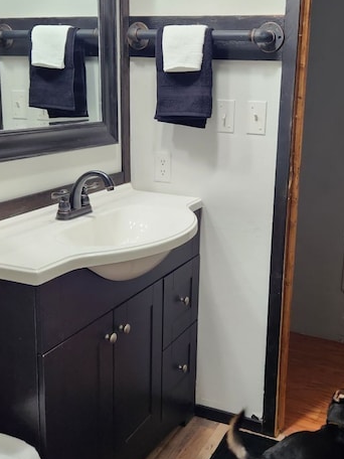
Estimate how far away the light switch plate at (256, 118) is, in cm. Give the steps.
Edge pixels: (257, 101), (256, 135)
Physical size ≈ 12.8 cm
Apparent size = √((257 − 256)² + (135 − 101)²) = 34 px
Focal length ≈ 530 px
Depth = focal length × physical size / apparent size = 530 × 12.8 / 34 = 199.5 cm
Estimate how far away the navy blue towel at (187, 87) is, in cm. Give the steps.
Edge pixels: (206, 27), (204, 128)
Physical size ≈ 37.6 cm
Apparent size = √((206 − 204)² + (128 − 27)²) = 101 px
Depth = focal length × physical size / apparent size = 530 × 37.6 / 101 = 197.3 cm
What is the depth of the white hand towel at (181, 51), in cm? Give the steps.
Edge pixels: (184, 24), (184, 72)
Physical size ≈ 17.7 cm
Apparent size = 72 − 24 = 48 px
Depth = focal length × physical size / apparent size = 530 × 17.7 / 48 = 195.4 cm
